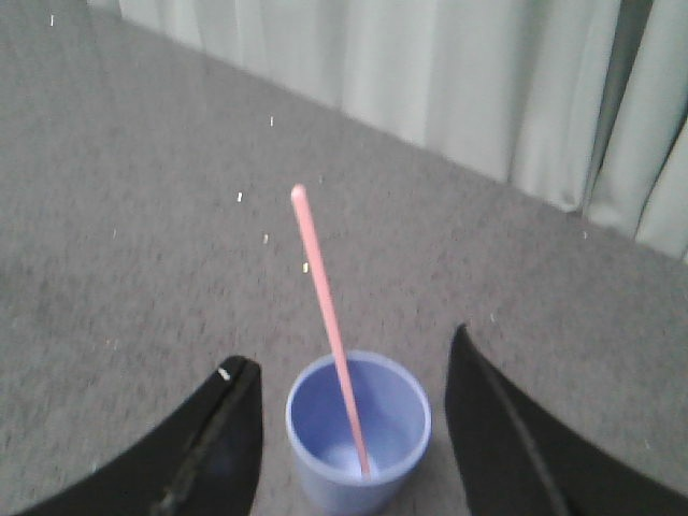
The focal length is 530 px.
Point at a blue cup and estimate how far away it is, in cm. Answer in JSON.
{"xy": [392, 403], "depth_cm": 31.8}
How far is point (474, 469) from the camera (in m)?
0.10
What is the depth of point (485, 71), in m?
0.56
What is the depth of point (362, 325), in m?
0.46
